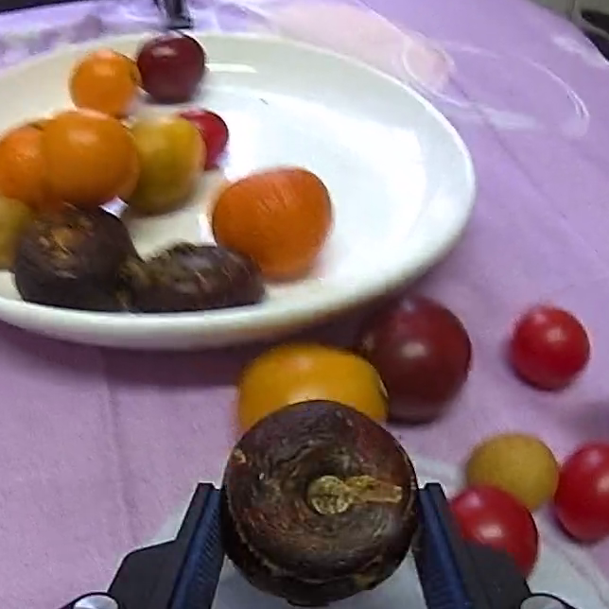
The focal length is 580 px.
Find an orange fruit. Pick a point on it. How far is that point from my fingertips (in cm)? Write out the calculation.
Where the fingertips would meet: pixel (315, 509), depth ≈ 13.1 cm
Orange fruit: pixel (312, 384), depth ≈ 15.5 cm
Ahead = object depth - fingertip depth = 15.5 - 13.1 = 2.4 cm
Right of the fingertips ≈ -0.1 cm
Down from the fingertips ≈ -2.8 cm
Total distance = sqrt(ahead^2 + right^2 + down^2) = sqrt(2.4^2 + (-0.1)^2 + (-2.8)^2) = 3.7 cm
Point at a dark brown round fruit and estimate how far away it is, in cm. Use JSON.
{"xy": [320, 502], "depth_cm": 11.0}
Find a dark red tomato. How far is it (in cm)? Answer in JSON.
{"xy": [420, 356], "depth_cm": 17.3}
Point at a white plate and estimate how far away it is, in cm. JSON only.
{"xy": [374, 151], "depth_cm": 28.6}
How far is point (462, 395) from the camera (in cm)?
20.3
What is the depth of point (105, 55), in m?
0.27
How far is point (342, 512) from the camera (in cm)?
10.9
